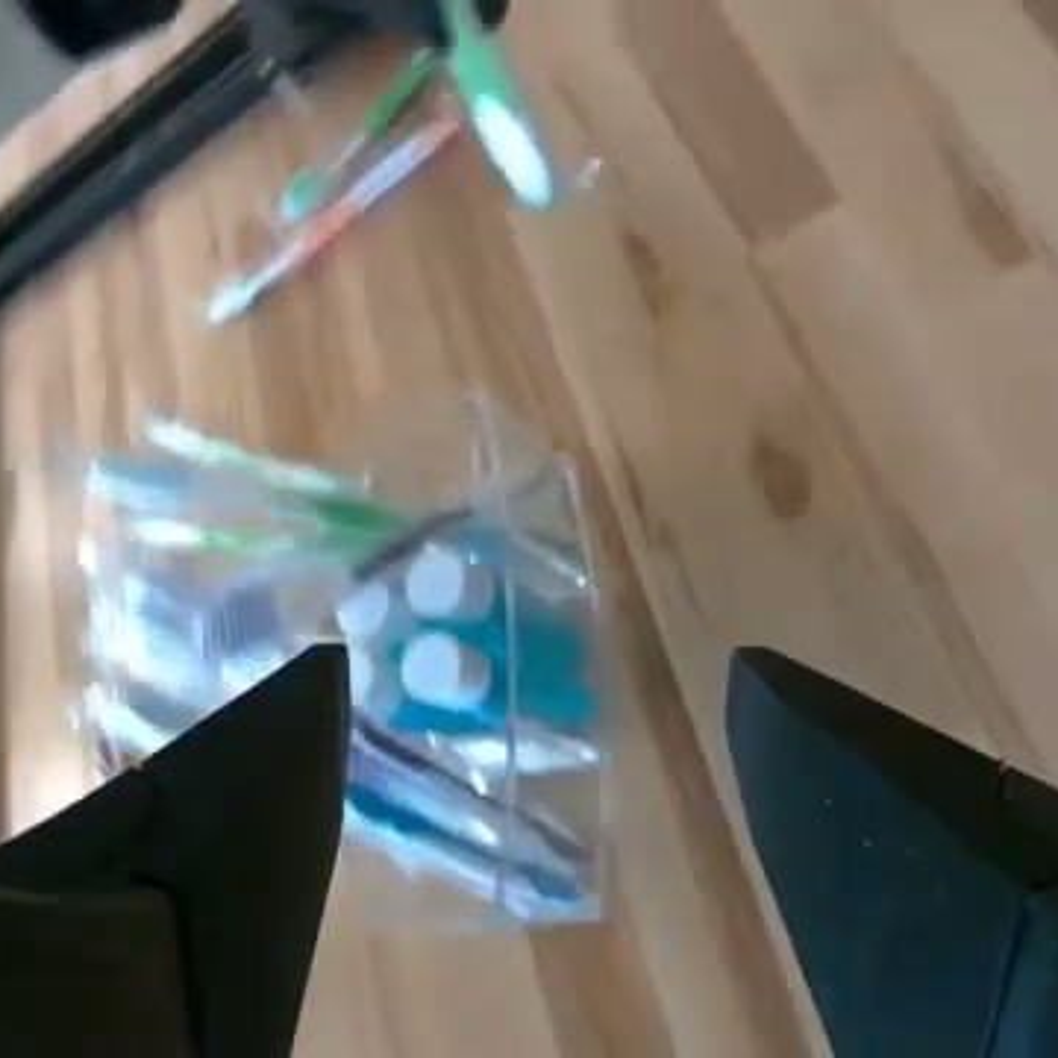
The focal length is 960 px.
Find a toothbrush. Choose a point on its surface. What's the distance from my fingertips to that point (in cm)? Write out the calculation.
Where the fingertips would meet: pixel (553, 704), depth ~ 11.0 cm
Toothbrush: pixel (395, 166), depth ~ 52.3 cm
Forward = object depth - fingertip depth = 52.3 - 11.0 = 41.3 cm
Right of the fingertips ~ -4.9 cm
Down from the fingertips ~ -22.4 cm
Straight-line distance = sqrt(forward**2 + right**2 + down**2) = sqrt(41.3**2 + (-4.9)**2 + (-22.4)**2) = 47.2 cm
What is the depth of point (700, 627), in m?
0.360
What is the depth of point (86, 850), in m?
0.061
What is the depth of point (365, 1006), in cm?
39.1
